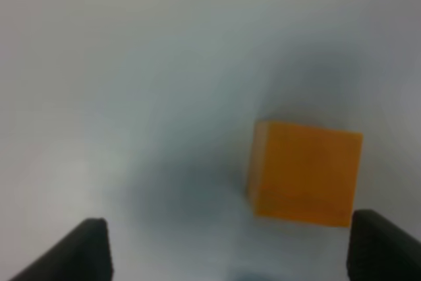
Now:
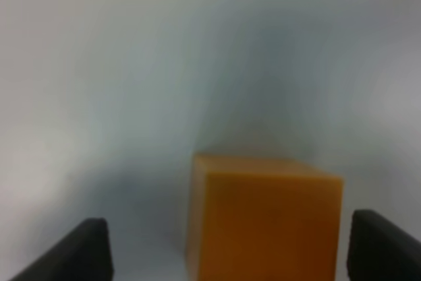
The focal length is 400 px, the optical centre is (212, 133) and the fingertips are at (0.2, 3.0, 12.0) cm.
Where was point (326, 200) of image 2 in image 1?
[350, 148]
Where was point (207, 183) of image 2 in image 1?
[269, 129]
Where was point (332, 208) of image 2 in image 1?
[354, 153]
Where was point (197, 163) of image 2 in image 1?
[257, 125]
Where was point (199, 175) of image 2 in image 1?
[261, 129]
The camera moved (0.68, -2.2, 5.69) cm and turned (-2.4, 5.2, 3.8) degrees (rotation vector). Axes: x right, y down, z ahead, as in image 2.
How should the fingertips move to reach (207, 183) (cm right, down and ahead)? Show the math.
Match in image 1: (269, 129)
Lens distortion: small
With the camera's turn undone = (269, 129) rotated by (2.4, -5.2, -3.8) degrees = (231, 110)
Parallax in y = 110 - 183 = -73 px
Pixels from centre = 110 - 133 = -23 px
Depth = (focal length · move down - pixels from centre · move ahead) / parallax = (400 · (-2.2) - (-23) · 5.69) / (-73) = (-880 - (-130.87)) / (-73) = -749.13 / (-73) = 10.3 cm
Right of the camera = (x - centre x) · depth / focal length = (207 - 212) · 10.3 / 400 = -0.1 cm
Down from the camera = (y - centre y) · depth / focal length = (183 - 133) · 10.3 / 400 = 1.3 cm
From the fingertips = (right, down, depth) - fingertips = (-0.1, 1.3, 10.3) - (0.2, 3.0, 12.0) = (-0.3, -1.7, -1.7) cm
Between the fingers? no
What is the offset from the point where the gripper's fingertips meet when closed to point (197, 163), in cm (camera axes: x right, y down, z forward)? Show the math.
Match in image 1: (257, 125)
Lens distortion: small
With the camera's turn undone = (257, 125) rotated by (2.4, -5.2, -3.8) degrees = (219, 107)
Parallax in y = 107 - 163 = -56 px
Pixels from centre = 107 - 133 = -26 px
Depth = (focal length · move down - pixels from centre · move ahead) / parallax = (400 · (-2.2) - (-26) · 5.69) / (-56) = (-880 - (-147.94)) / (-56) = -732.06 / (-56) = 13.1 cm
Right of the camera = (x - centre x) · depth / focal length = (197 - 212) · 13.1 / 400 = -0.5 cm
Down from the camera = (y - centre y) · depth / focal length = (163 - 133) · 13.1 / 400 = 1.0 cm
From the fingertips = (right, down, depth) - fingertips = (-0.5, 1.0, 13.1) - (0.2, 3.0, 12.0) = (-0.7, -2.0, 1.1) cm
Between the fingers? no
